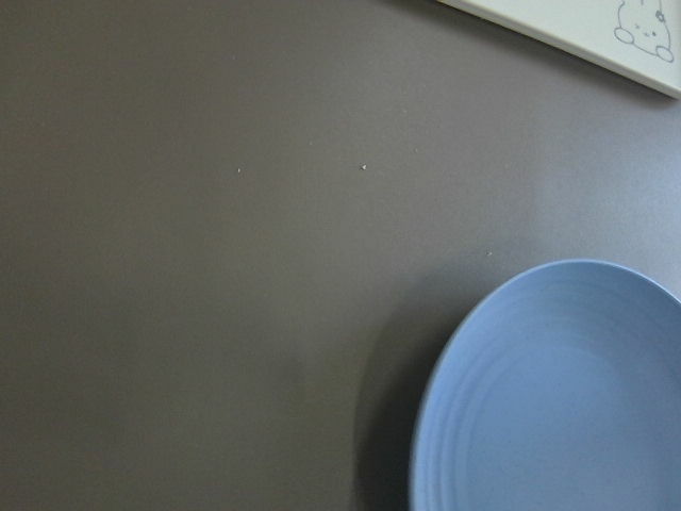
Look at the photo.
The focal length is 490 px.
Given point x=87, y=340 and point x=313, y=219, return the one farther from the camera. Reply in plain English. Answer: Looks like point x=313, y=219.
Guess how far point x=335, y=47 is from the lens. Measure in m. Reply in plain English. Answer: I'd estimate 0.273 m.
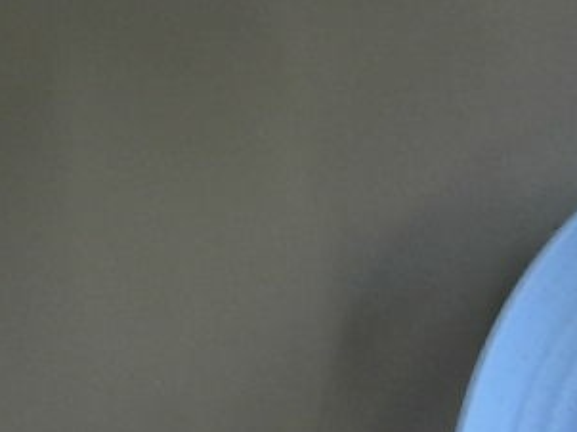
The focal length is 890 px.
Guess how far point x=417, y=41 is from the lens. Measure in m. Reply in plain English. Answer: I'd estimate 0.260 m.
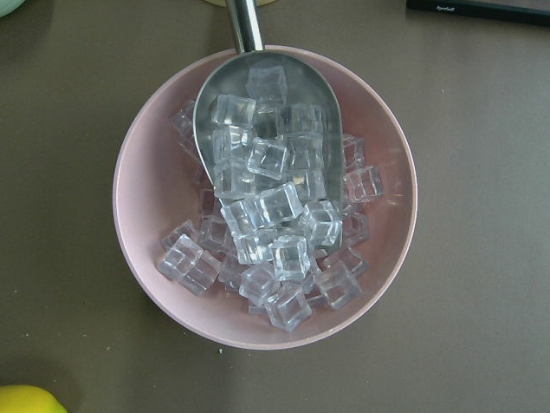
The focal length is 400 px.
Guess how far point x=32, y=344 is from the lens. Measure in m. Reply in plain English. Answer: I'd estimate 0.352 m.
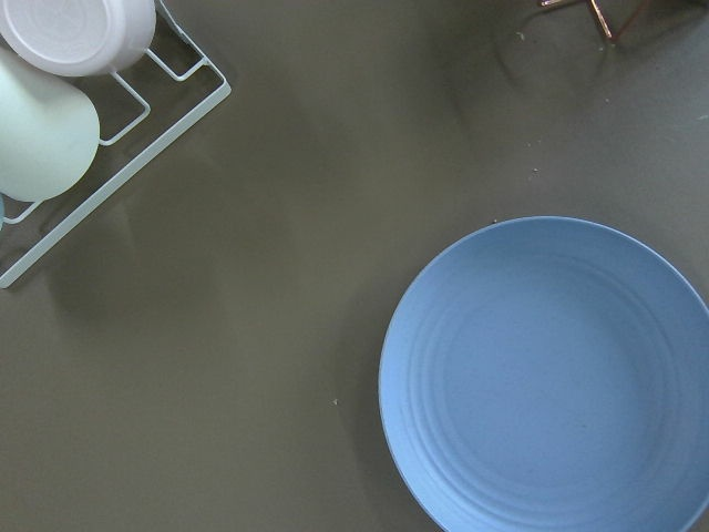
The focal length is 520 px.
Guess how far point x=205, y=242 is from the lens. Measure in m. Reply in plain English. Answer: I'd estimate 0.378 m.
